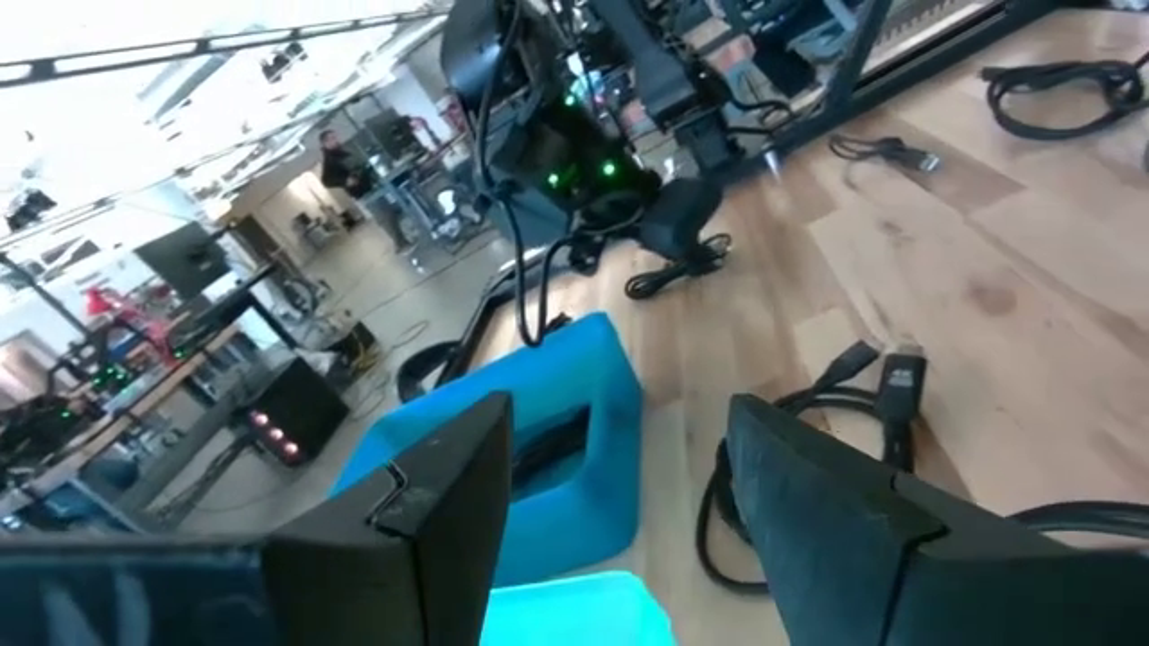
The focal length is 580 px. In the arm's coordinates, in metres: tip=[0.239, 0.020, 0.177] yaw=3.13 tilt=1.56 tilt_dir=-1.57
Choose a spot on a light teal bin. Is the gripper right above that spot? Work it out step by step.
Light teal bin: pixel (584, 611)
Where the gripper would land: below the picture
Gap right in the picture ≈ -0.082 m
Gap up in the picture ≈ 0.091 m
Picture right, in the arm's axes = (cos(yaw), sin(yaw)) = (cos(3.13), sin(3.13)) = (-1.000, 0.012)
Picture up, in the arm's axes = (-sin(yaw), cos(yaw)) = (-0.012, -1.000)
Move = gap right × picture right + gap up × picture up = -0.082 × (-1.000, 0.012) + 0.091 × (-0.012, -1.000) = (0.081, -0.092) m
New position = tip + move = (0.239, 0.020) + (0.081, -0.092) = (0.320, -0.072) m
Distance to move = √(0.081² + (-0.092)²) = 0.123 m
Lined up (within 0.02 m)? 0.123 ≥ 0.02, so no
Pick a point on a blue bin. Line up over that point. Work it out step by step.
Blue bin: pixel (571, 521)
Where the gripper would land: below the picture
Gap right in the picture ≈ -0.093 m
Gap up in the picture ≈ 0.163 m
Picture right, in the arm's axes = (cos(yaw), sin(yaw)) = (cos(3.13), sin(3.13)) = (-1.000, 0.012)
Picture up, in the arm's axes = (-sin(yaw), cos(yaw)) = (-0.012, -1.000)
Move = gap right × picture right + gap up × picture up = -0.093 × (-1.000, 0.012) + 0.163 × (-0.012, -1.000) = (0.091, -0.164) m
New position = tip + move = (0.239, 0.020) + (0.091, -0.164) = (0.330, -0.144) m
Distance to move = √(0.091² + (-0.164)²) = 0.188 m
Lined up before the move (within 0.02 m)? 0.188 ≥ 0.02, so no
